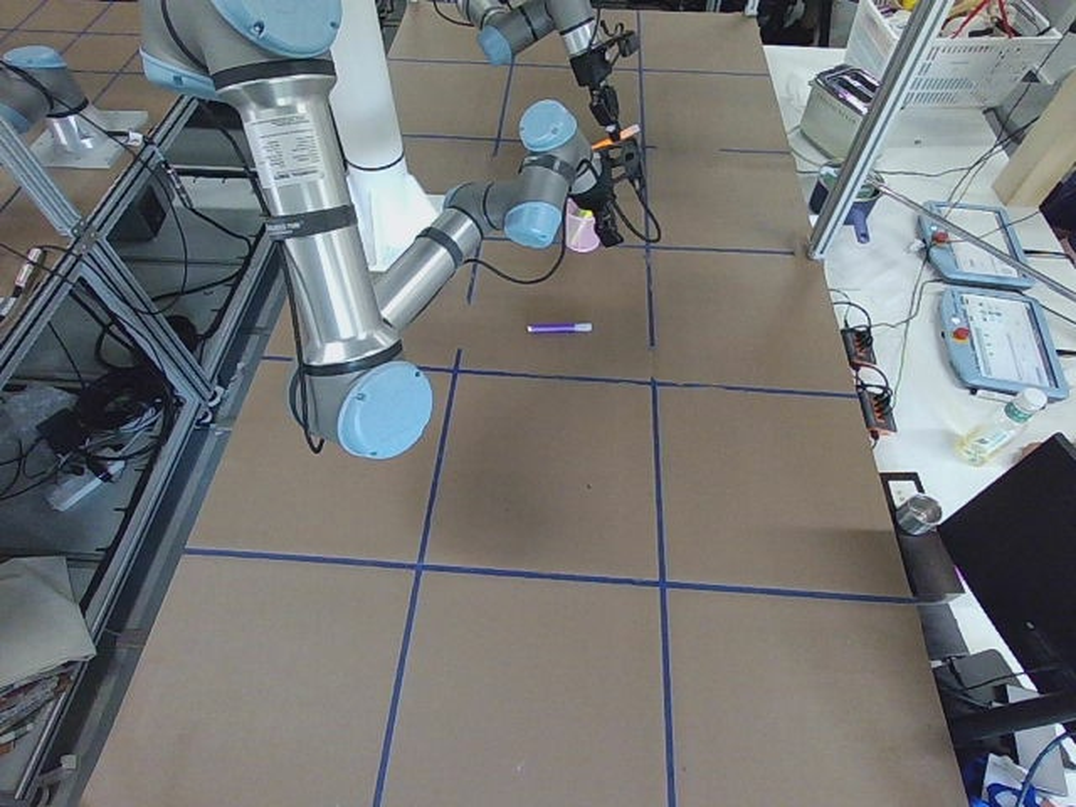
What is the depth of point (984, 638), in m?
1.054
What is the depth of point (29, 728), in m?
1.516
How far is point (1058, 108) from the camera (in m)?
1.541
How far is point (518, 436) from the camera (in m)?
1.167
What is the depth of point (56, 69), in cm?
157.9
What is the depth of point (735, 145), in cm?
170.7
